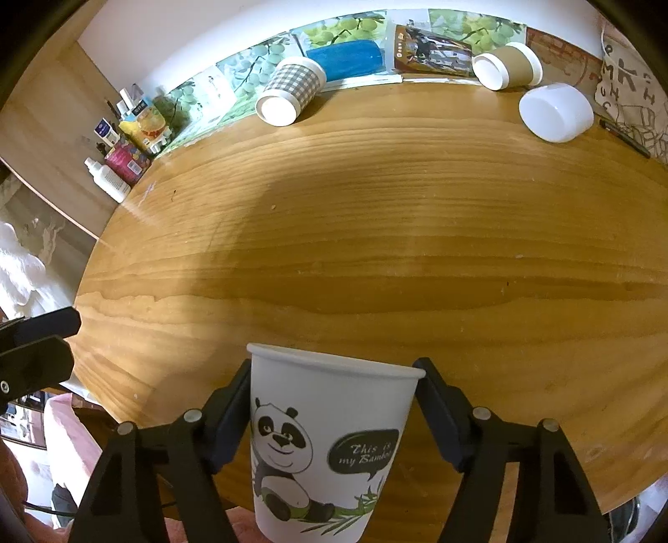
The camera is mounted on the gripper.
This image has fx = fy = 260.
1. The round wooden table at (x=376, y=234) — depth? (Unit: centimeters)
16.6 centimeters
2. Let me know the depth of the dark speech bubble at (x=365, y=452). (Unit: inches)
2.8 inches
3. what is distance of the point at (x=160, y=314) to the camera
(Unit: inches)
7.8 inches
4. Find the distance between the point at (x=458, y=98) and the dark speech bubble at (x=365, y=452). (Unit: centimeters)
33.4 centimeters
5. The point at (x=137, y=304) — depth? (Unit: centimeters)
21.6 centimeters
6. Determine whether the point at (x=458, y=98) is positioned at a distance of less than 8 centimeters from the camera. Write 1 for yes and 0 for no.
0
